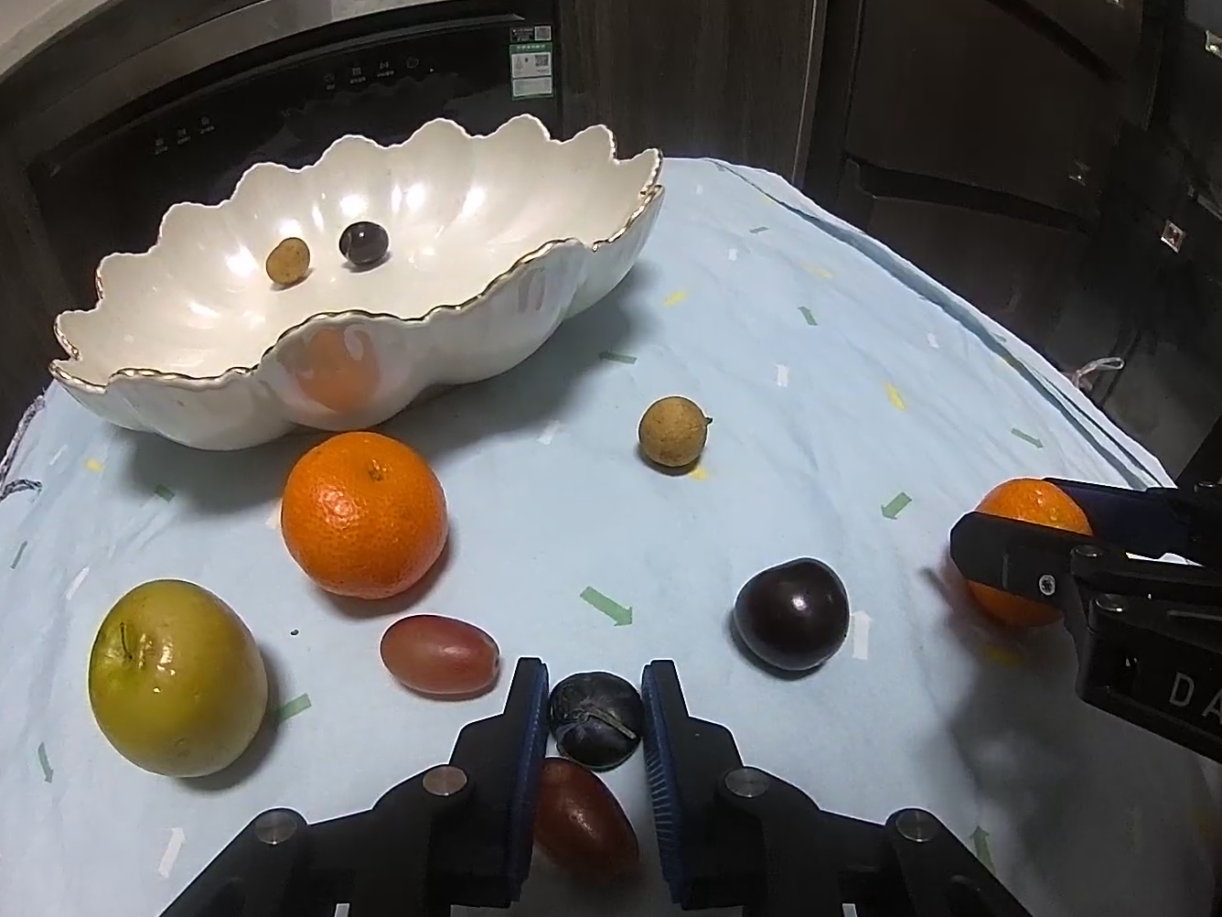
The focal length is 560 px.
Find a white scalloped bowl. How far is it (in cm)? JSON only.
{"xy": [511, 227], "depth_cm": 27.6}
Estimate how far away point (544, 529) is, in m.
0.160
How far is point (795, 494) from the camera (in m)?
0.167
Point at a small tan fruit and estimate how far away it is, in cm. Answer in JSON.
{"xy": [674, 425], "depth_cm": 16.5}
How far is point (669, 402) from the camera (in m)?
0.169
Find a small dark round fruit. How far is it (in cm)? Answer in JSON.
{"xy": [791, 615], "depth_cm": 12.1}
